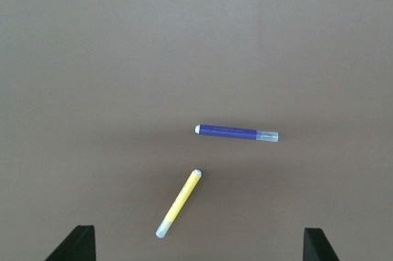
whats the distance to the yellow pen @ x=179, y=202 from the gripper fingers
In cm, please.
roughly 42.7 centimetres
